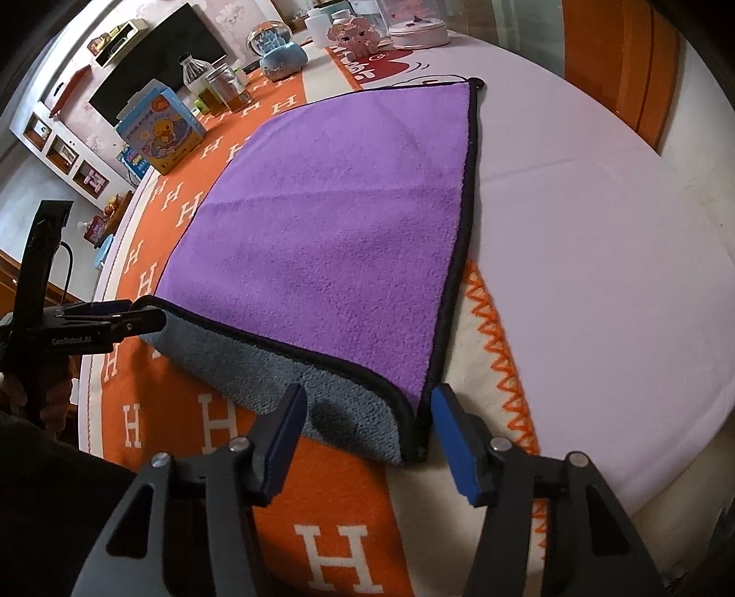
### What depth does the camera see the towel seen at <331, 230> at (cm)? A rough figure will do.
18 cm

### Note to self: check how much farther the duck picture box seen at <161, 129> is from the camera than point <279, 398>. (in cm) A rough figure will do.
20 cm

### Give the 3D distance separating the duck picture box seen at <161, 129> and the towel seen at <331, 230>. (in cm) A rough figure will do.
51 cm

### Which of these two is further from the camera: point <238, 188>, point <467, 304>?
Point <238, 188>

